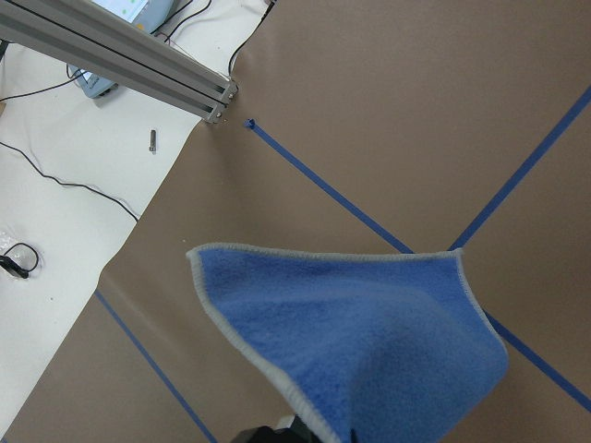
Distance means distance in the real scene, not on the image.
What is the direct line distance between the spot at pixel (x=54, y=328) and the spot at pixel (x=411, y=197)?

The real-world distance between the spot at pixel (x=54, y=328) and the spot at pixel (x=411, y=197) is approximately 33.1 inches.

What is the direct line distance between the spot at pixel (x=556, y=87) and the spot at pixel (x=484, y=429)?

The real-world distance between the spot at pixel (x=556, y=87) and the spot at pixel (x=484, y=429) is approximately 15.1 inches.

What is the direct line distance between the spot at pixel (x=464, y=32) and the spot at pixel (x=239, y=101)?

The real-world distance between the spot at pixel (x=464, y=32) and the spot at pixel (x=239, y=101) is approximately 12.2 inches.

Camera distance of the spot at pixel (x=411, y=197)?

Along the camera's viewing axis, the spot at pixel (x=411, y=197) is 20.4 inches out.

